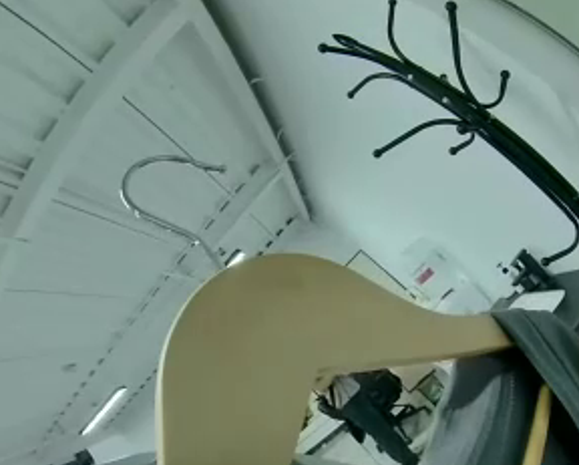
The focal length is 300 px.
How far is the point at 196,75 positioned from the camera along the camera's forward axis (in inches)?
71.96

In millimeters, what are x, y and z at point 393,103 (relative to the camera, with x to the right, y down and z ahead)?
(445, -549, 1304)

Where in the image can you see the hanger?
[240,393]

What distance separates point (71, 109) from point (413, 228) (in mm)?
2274

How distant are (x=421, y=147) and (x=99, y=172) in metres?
1.770

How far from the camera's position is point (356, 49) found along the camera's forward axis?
0.692 meters

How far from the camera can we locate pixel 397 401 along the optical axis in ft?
9.956

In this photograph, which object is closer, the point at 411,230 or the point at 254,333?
the point at 254,333

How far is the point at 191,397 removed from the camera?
0.234 ft

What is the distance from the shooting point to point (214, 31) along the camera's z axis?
149.8 centimetres

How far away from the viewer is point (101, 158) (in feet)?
5.352

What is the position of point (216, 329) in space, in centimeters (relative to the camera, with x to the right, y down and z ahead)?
(-2.0, 2.7, 8.1)

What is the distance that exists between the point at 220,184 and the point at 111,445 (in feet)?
18.240

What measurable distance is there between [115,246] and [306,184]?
220.5 cm

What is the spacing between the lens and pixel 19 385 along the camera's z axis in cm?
196.0

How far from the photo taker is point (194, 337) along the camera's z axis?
0.254ft

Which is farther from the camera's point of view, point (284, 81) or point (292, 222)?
point (292, 222)

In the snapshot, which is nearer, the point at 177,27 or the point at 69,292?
the point at 177,27
